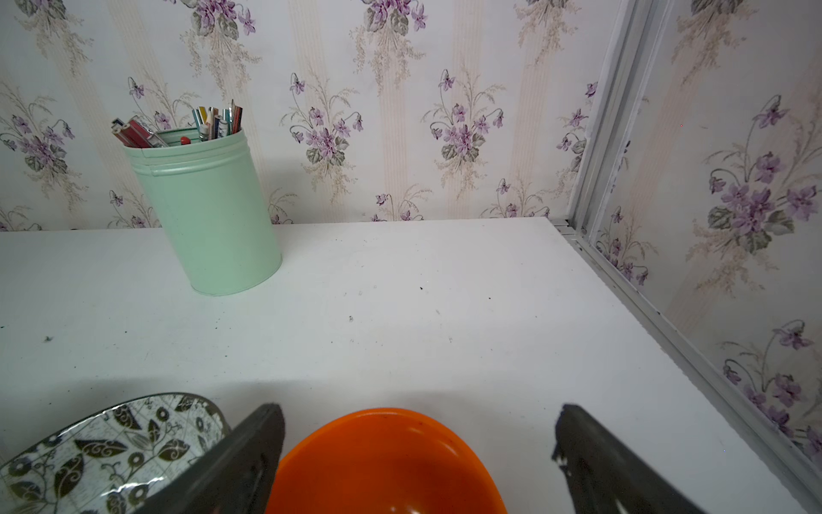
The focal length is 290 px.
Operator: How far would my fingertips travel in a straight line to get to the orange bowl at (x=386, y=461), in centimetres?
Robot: 8.3
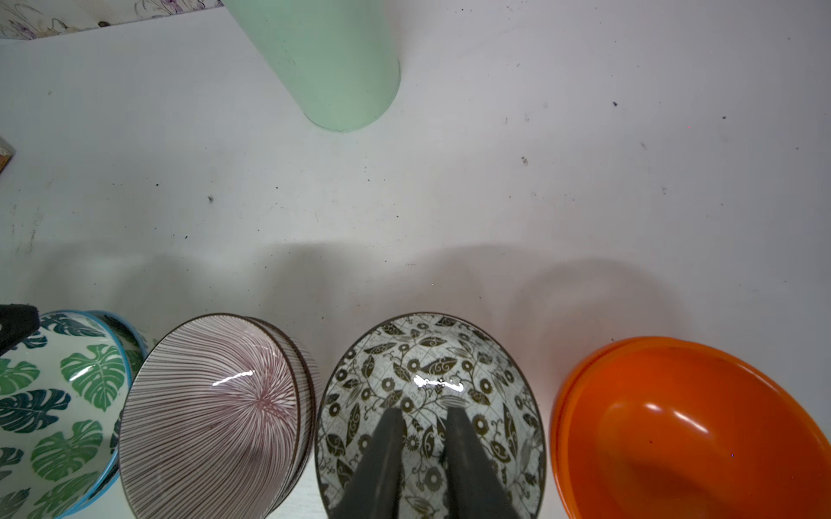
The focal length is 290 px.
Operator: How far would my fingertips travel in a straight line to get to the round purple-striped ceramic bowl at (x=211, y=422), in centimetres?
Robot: 18.1
